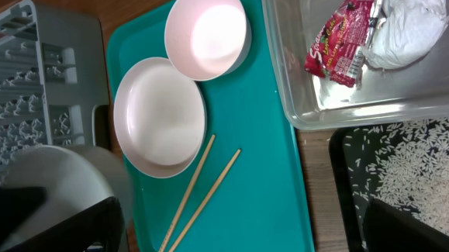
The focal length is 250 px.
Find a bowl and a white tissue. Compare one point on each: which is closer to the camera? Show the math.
Bowl: pixel (207, 28), depth ~ 35.5 cm
White tissue: pixel (410, 32), depth ~ 22.4 cm
Depths: 22.4 < 35.5
Answer: white tissue
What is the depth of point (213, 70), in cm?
34.8
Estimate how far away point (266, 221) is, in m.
0.337
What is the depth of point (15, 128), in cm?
55.9
